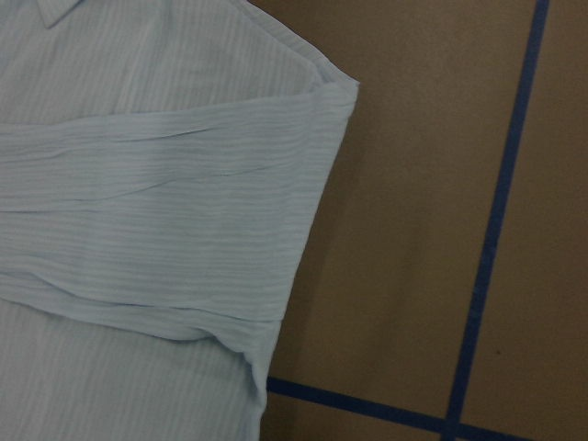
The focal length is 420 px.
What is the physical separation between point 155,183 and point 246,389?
15.5 centimetres

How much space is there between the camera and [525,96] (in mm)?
310

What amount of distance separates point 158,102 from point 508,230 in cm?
26.6

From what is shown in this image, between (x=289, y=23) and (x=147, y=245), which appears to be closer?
(x=147, y=245)

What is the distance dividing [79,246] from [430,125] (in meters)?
0.26

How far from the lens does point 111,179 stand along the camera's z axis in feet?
0.99

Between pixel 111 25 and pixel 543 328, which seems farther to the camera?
pixel 111 25

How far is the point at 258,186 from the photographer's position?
0.30 metres

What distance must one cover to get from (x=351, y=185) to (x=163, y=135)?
140 mm

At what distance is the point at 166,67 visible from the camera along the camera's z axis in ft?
1.02

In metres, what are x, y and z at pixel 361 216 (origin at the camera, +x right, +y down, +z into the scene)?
(0.047, -0.002, 0.300)

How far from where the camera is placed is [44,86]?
31.1cm

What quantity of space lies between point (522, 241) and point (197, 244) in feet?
0.74

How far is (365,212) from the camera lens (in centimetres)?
30.0

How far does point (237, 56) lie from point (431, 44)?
0.470 ft

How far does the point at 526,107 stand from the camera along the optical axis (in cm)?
30.9

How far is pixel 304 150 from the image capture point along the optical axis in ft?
0.95

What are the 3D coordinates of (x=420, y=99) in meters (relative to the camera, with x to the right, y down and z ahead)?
(0.091, -0.087, 0.309)

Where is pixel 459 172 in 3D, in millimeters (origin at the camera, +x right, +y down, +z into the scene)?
(118, -33, 303)

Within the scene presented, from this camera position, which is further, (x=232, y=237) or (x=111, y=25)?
(x=111, y=25)

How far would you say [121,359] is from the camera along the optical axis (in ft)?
0.94
